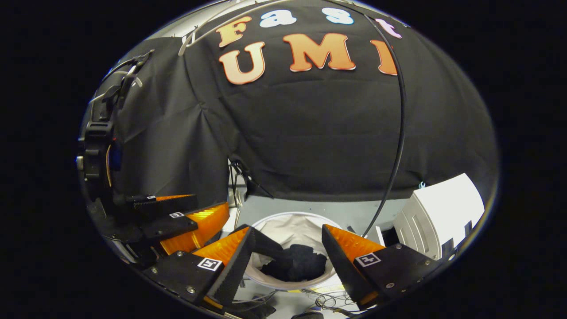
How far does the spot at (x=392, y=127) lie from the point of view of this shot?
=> 28.4 inches
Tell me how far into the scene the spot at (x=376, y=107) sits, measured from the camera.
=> 26.6 inches
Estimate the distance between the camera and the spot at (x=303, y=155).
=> 39.5 inches
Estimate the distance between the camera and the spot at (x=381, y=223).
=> 44.5 inches
